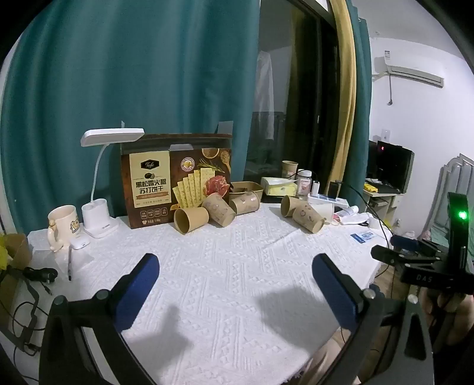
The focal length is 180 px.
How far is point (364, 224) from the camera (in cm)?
56.4
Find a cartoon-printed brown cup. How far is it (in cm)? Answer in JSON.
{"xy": [219, 211], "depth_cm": 51.1}
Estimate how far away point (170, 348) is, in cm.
18.7
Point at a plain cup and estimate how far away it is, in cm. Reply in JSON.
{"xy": [246, 203], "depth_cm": 59.0}
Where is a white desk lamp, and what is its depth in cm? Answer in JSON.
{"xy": [99, 224], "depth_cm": 42.0}
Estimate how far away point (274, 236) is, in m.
0.502
